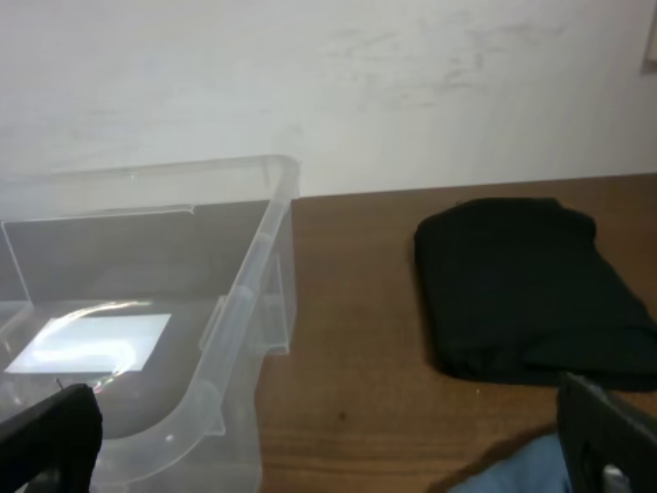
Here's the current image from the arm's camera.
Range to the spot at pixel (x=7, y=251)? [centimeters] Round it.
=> ~41 cm
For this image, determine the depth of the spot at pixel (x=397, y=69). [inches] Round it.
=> ~21 in
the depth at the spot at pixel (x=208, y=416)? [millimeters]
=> ~148 mm
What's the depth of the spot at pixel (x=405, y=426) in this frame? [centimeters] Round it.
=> ~29 cm
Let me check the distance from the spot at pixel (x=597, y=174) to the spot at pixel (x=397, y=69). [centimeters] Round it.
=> ~30 cm
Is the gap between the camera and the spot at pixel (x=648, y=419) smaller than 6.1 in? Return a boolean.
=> true
